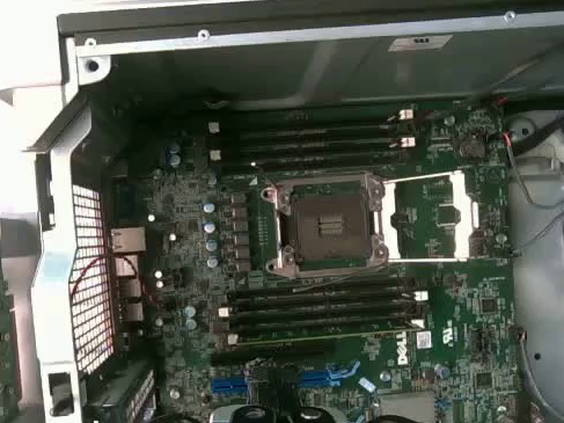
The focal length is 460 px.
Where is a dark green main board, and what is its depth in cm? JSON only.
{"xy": [455, 370], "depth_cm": 35.9}
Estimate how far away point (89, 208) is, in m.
0.292
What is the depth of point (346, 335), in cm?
35.0
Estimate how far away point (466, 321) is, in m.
0.358
